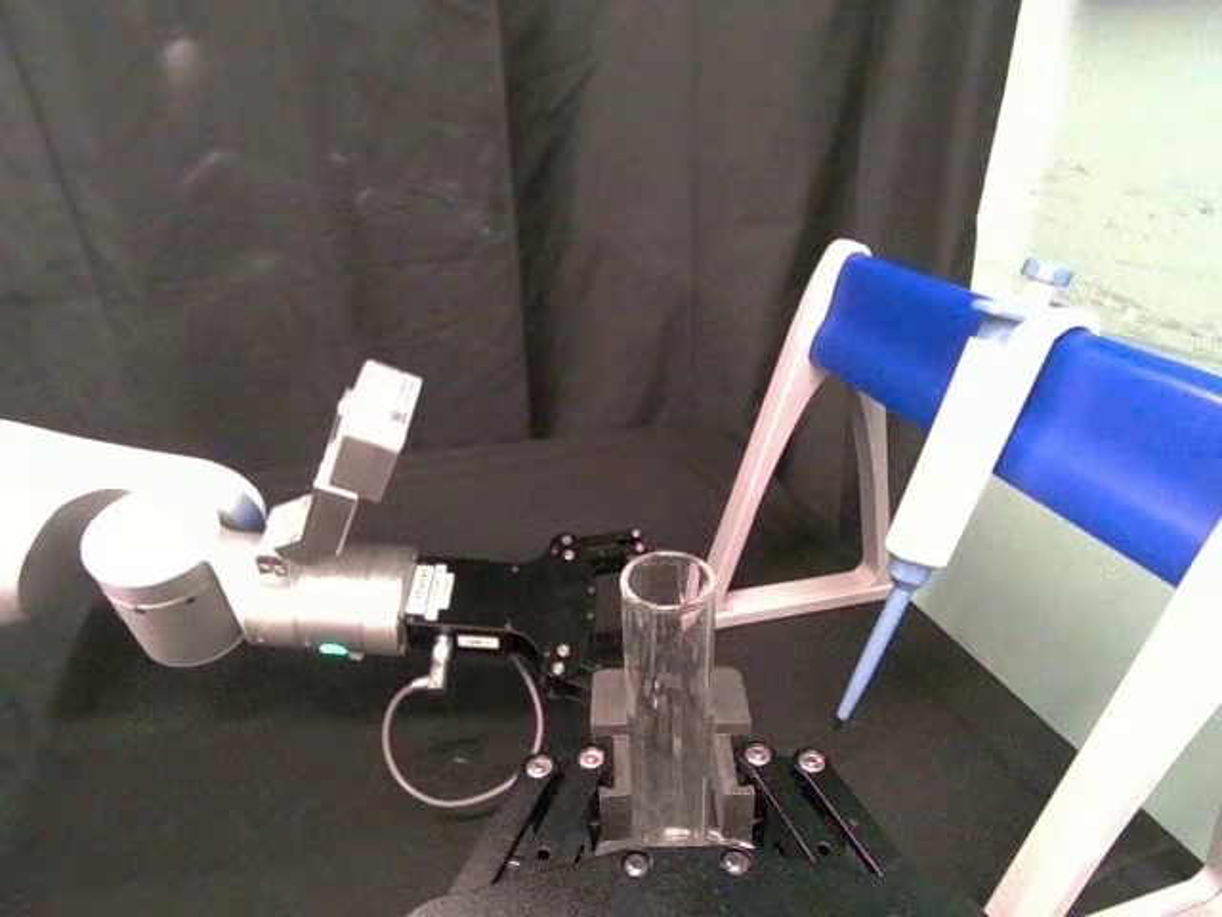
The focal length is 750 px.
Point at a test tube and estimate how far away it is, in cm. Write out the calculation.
Position in the image: (669, 591)
Opposite edges: (629, 699), (711, 699)
Size in the image = 711 - 629 = 82 px
Actual size: about 1.5 cm
Depth = focal length * actual size / size in the image = 750 * 1.5 / 82 = 13.7 cm
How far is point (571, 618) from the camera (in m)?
0.39
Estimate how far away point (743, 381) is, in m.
0.87
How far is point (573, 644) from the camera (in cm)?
37.8
